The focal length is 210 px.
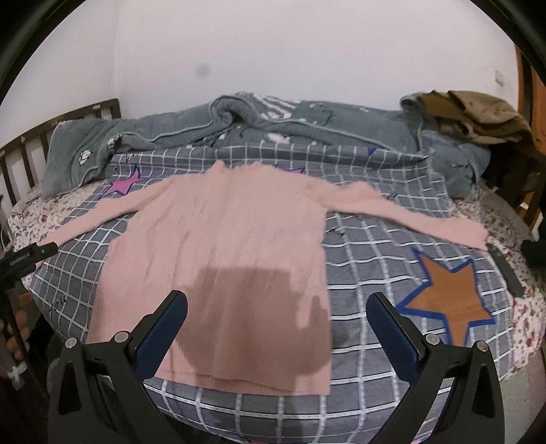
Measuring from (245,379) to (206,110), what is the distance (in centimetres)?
72.8

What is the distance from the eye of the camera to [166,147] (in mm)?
552

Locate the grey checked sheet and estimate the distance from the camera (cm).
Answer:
(375,266), 24.8 cm

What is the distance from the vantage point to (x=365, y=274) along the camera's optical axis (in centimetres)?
24.2

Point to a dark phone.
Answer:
[504, 269]

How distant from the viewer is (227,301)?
218 millimetres

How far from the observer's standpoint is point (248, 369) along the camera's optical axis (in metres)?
0.177

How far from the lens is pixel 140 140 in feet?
1.740

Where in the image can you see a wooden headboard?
(27, 160)

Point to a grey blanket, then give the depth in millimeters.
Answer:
(273, 126), 560 millimeters

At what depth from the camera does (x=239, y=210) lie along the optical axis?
366mm

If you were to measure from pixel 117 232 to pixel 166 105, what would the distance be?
0.918m

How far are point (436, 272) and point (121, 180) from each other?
78.9cm

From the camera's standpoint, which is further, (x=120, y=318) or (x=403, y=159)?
(x=403, y=159)

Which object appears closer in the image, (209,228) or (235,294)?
(235,294)

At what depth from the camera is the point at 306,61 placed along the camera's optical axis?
0.684 metres

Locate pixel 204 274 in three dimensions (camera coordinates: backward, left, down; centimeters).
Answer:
(-23.9, 8.7, 5.0)

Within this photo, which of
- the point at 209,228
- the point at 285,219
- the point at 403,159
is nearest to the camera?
the point at 209,228

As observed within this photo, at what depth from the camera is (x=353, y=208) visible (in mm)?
365

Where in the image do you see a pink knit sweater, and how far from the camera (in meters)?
(225, 239), 0.290 meters

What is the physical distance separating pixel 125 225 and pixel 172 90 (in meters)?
0.895

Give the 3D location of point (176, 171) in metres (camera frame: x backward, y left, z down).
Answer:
(-0.551, 0.296, -0.178)
